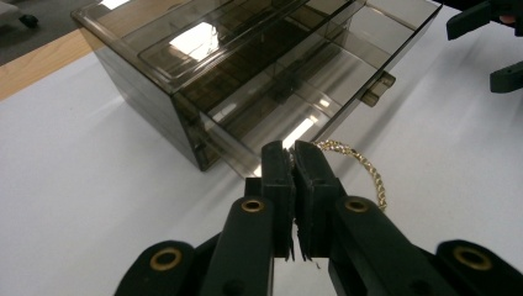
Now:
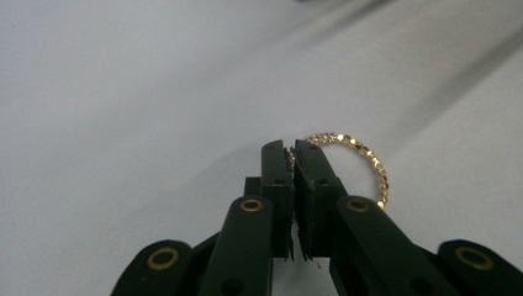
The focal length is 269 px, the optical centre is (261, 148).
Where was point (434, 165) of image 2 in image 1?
[289, 278]
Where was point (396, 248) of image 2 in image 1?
on the gripper
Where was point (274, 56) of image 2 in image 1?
[190, 218]
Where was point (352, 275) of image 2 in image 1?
on the gripper
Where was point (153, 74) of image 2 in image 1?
[114, 249]
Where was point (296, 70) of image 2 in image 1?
[205, 227]
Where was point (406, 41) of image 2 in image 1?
hidden
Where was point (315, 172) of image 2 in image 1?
on the gripper
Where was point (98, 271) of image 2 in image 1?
out of view
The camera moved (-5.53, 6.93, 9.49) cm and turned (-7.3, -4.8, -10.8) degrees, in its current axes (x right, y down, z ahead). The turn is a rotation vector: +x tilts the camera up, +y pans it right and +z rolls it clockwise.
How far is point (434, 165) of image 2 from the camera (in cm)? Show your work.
In image 1: (289, 278)
Lens distortion: small
With the camera's turn undone = (289, 278) rotated by (7.3, 4.8, 10.8) degrees = (289, 244)
Disparity in x = 289 - 434 = -145 px
Pixels from centre = 289 - 261 = 28 px
Depth = (focal length × move right - pixels from centre × move ahead) / disparity = (269 × (-5.53) - 28 × 9.49) / (-145) = (-1487.57 - 265.72) / (-145) = -1753.29 / (-145) = 12.1 cm
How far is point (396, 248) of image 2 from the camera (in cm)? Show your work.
In image 1: it moves with the camera, so can't triangulate
Depth by eye ≈ 5.6 cm
